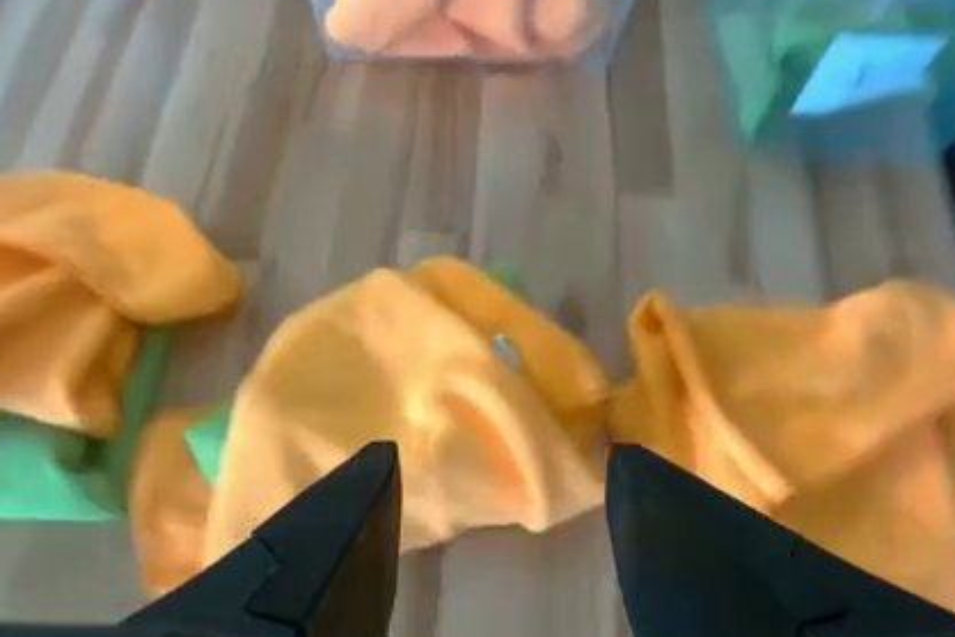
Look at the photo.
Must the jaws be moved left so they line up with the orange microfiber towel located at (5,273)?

Yes

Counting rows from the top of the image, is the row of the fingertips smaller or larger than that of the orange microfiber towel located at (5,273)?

Larger

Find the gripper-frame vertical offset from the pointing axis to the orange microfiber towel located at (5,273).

Down by 40 millimeters

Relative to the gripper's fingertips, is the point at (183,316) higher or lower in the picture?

Higher

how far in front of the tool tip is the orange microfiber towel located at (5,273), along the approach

Around 291 millimeters

